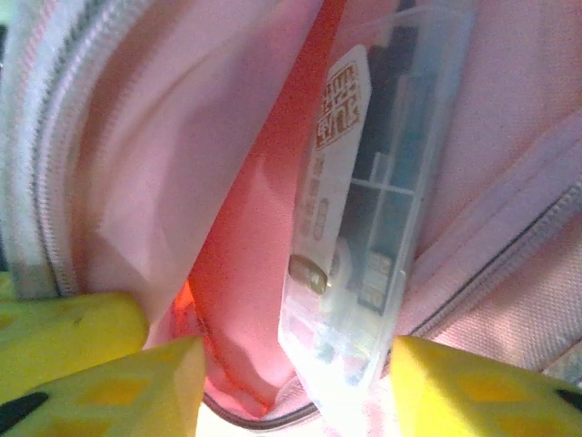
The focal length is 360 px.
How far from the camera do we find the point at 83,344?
0.080 meters

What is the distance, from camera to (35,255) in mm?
94

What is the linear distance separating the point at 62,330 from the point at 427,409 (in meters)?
0.077

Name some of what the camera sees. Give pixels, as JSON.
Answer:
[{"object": "clear plastic case", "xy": [364, 209]}]

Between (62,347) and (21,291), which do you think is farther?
(21,291)

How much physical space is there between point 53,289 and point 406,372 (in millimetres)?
94

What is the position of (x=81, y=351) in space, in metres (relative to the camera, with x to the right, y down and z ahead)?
(-0.047, 0.029, 0.079)

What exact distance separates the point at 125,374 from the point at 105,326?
0.061ft

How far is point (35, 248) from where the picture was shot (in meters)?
0.094

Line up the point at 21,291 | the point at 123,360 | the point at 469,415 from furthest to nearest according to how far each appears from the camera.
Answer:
the point at 21,291 → the point at 123,360 → the point at 469,415

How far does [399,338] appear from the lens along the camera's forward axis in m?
0.087

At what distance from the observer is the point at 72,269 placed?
0.099 m

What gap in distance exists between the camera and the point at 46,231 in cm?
9.2

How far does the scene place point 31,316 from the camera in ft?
0.262

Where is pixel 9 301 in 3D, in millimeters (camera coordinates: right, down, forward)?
(-74, 21, 93)

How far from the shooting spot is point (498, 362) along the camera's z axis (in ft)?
0.240

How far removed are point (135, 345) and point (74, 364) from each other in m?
0.018
